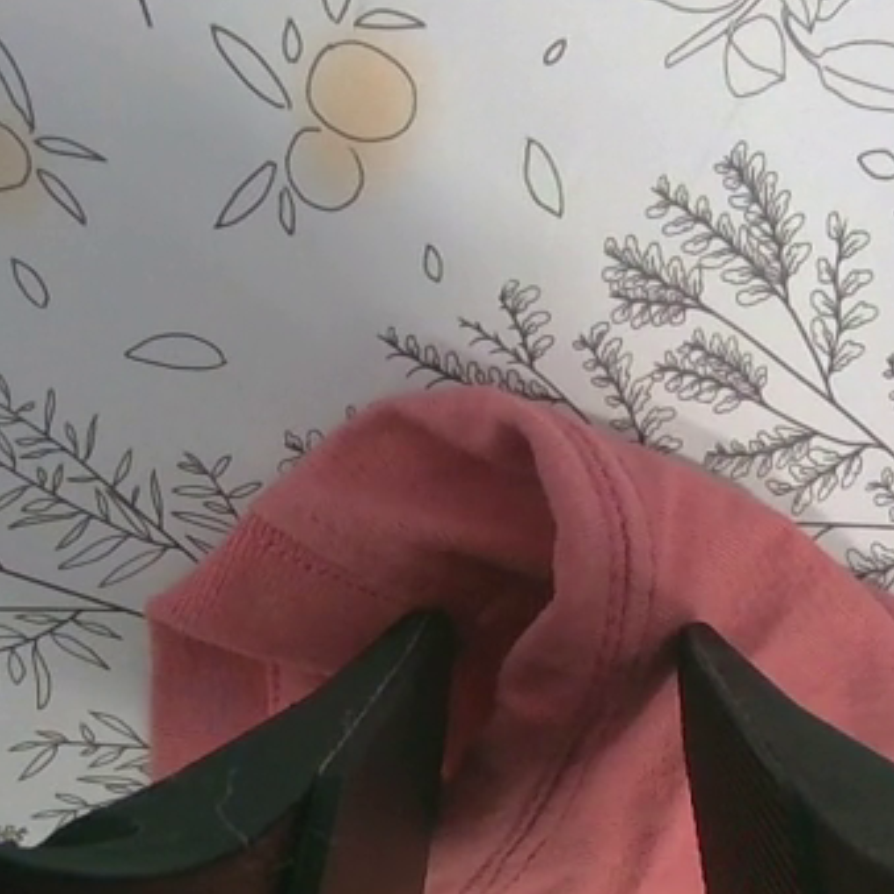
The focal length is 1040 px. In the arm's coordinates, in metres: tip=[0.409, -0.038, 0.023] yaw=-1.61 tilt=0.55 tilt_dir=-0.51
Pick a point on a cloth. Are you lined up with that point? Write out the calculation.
Cloth: at (570, 547)
Spot straight below the gripper: (555, 643)
Gap right in the picture ~ -0.001 m
Gap up in the picture ~ 0.020 m
Picture right, in the arm's axes = (cos(yaw), sin(yaw)) = (cos(-1.61), sin(-1.61)) = (-0.039, -0.999)
Picture up, in the arm's axes = (-sin(yaw), cos(yaw)) = (0.999, -0.039)
Move = gap right * picture right + gap up * picture up = -0.001 * (-0.039, -0.999) + 0.020 * (0.999, -0.039) = (0.020, 0.000) m
Goal = tip + move = (0.409, -0.038) + (0.020, 0.000) = (0.429, -0.038) m
Distance to move = sqrt(0.020**2 + 0.000**2) = 0.02000 m
Lined up (within 0.02 m)? 0.02000 >= 0.02, so no
